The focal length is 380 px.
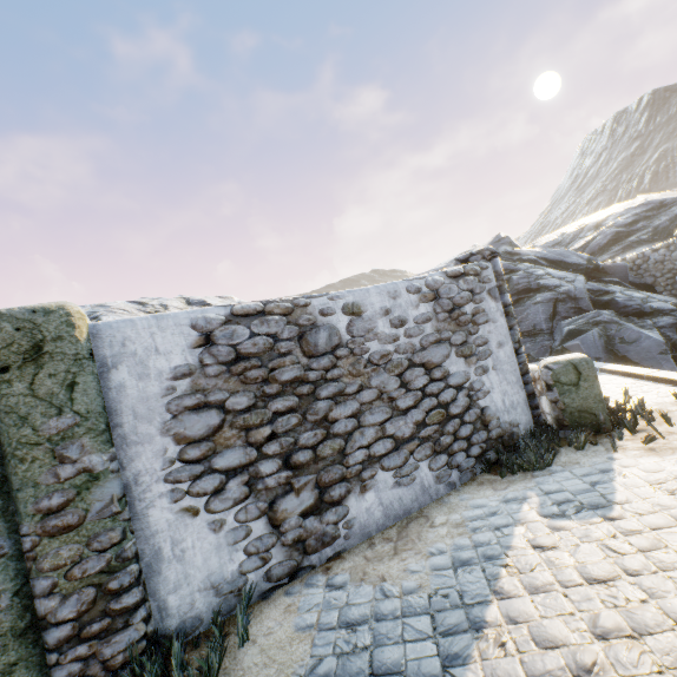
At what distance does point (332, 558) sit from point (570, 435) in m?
3.95

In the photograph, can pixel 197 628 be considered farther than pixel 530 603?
Yes

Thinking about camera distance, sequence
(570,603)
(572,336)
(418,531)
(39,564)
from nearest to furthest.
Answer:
(570,603)
(39,564)
(418,531)
(572,336)

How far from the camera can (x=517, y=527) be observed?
3.87 metres

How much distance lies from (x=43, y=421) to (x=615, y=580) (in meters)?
4.67

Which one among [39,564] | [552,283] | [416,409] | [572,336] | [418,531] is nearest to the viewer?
[39,564]

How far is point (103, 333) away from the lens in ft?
11.6

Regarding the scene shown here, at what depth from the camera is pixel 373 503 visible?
452 centimetres

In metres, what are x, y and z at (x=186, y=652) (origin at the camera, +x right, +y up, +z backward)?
(-1.31, -2.72, -3.36)

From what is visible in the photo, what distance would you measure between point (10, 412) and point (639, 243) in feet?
85.6

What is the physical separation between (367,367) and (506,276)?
40.5 feet

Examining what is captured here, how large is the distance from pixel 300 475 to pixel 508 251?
50.8 ft

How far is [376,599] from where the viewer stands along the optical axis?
11.1ft

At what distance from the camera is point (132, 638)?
3.23m

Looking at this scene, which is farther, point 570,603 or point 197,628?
point 197,628

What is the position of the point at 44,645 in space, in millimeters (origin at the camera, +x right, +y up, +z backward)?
(-2302, -2406, -3063)

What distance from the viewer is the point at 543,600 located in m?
2.87

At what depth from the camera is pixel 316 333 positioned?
14.8 feet

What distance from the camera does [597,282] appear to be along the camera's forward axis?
14534 mm

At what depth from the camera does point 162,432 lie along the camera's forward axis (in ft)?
12.0

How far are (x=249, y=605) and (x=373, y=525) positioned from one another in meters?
1.52

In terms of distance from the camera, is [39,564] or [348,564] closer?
[39,564]

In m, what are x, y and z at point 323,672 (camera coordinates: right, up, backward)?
(-0.10, -2.40, -2.77)
